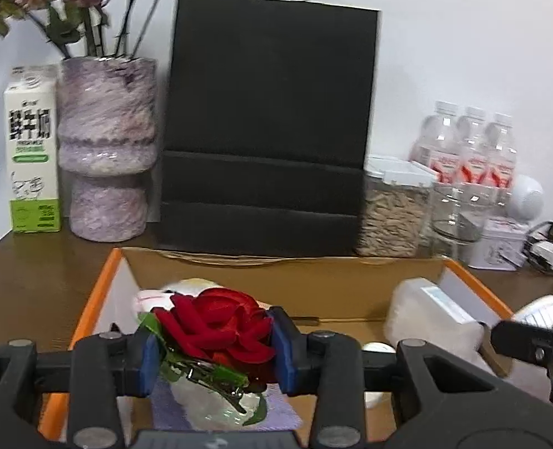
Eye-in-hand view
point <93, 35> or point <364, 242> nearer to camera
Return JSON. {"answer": "point <93, 35>"}
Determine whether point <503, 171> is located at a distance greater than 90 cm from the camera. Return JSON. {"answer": false}
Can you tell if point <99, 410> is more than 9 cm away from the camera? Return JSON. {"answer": false}
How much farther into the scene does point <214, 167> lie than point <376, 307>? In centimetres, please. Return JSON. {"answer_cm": 9.3}
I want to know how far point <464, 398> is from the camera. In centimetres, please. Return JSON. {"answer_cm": 7.0}
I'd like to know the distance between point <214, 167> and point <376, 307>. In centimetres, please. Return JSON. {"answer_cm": 25.5}
